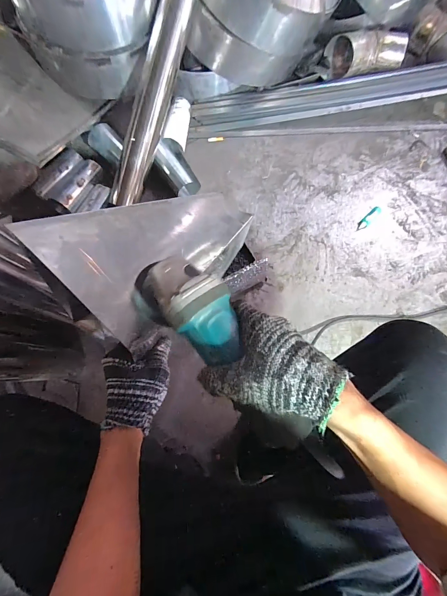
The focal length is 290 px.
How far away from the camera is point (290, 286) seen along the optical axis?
2.831 ft

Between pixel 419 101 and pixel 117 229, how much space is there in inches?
45.65

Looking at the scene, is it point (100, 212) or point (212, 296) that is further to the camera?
point (100, 212)

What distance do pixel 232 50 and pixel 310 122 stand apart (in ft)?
1.08

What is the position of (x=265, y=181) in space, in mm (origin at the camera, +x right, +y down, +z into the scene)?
(135, -375, 948)

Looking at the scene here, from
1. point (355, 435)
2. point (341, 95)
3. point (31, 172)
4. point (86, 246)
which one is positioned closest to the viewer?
point (355, 435)

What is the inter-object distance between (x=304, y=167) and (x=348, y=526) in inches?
36.63

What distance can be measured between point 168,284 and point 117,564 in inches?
12.12

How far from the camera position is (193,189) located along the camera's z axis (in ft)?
2.93

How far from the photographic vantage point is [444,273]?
887mm

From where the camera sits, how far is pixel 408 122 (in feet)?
3.33

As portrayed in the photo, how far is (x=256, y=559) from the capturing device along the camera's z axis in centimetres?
38.9

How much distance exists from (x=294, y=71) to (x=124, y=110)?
604 mm

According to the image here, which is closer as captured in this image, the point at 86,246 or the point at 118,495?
the point at 118,495

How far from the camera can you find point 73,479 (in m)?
0.43

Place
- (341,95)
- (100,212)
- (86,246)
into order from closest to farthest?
(86,246)
(100,212)
(341,95)

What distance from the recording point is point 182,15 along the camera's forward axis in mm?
761

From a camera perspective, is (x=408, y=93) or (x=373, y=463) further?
(x=408, y=93)

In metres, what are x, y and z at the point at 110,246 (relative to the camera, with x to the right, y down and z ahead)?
(-0.168, -0.076, 0.436)

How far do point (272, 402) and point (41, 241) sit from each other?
13.99 inches

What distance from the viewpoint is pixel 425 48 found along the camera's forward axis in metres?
1.03

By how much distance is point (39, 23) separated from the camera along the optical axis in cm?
77.9

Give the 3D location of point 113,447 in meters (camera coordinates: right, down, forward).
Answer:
(-0.136, 0.185, 0.365)
